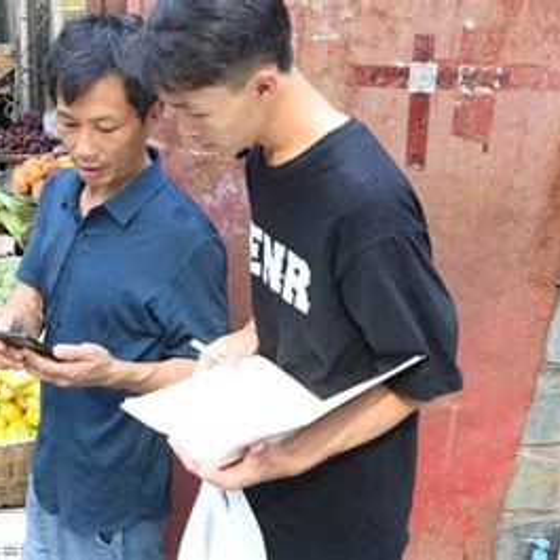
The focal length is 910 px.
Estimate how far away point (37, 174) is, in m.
4.36
